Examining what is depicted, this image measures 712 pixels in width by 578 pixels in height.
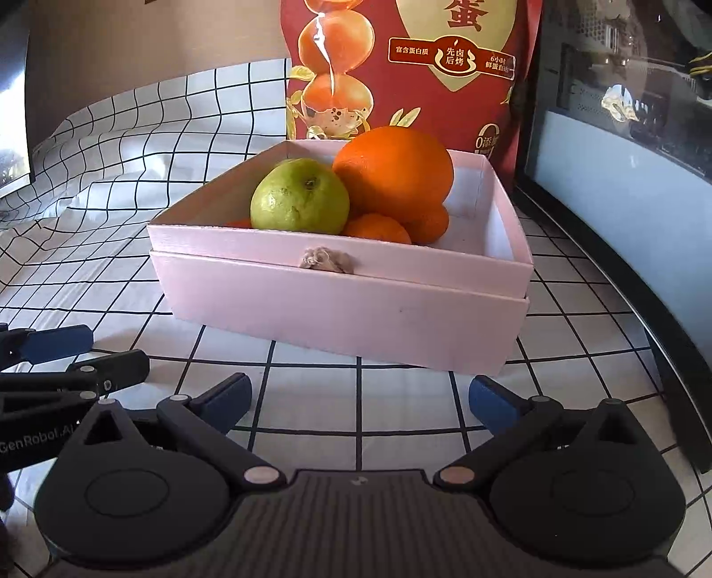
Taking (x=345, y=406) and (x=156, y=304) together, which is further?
(x=156, y=304)

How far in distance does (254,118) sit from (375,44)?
20.2 centimetres

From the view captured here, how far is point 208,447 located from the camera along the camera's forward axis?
61mm

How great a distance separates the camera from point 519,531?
39 mm

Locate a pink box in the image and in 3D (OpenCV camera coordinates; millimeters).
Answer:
(338,311), at (-10, 6, 155)

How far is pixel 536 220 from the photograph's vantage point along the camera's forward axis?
0.31 metres

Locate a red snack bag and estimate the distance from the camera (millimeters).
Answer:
(414, 67), 241 millimeters

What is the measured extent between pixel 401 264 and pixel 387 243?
10mm

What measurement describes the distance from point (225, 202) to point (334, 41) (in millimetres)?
189

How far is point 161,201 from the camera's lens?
343 millimetres

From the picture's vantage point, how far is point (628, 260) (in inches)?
6.89

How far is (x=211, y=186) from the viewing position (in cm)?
20.1

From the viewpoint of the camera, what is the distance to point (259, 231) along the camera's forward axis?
0.458 ft

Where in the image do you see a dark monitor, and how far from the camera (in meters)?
(623, 147), 0.167 meters

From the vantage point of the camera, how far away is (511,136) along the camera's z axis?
0.900 ft

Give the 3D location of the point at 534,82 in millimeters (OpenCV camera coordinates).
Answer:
(185, -232, 262)

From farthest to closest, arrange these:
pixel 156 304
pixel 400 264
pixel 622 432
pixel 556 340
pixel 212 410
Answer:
pixel 156 304
pixel 556 340
pixel 400 264
pixel 212 410
pixel 622 432

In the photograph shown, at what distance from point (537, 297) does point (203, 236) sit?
214 mm

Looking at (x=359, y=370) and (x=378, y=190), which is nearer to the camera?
(x=359, y=370)

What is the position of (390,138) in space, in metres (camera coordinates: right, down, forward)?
(0.018, -0.098, 0.186)
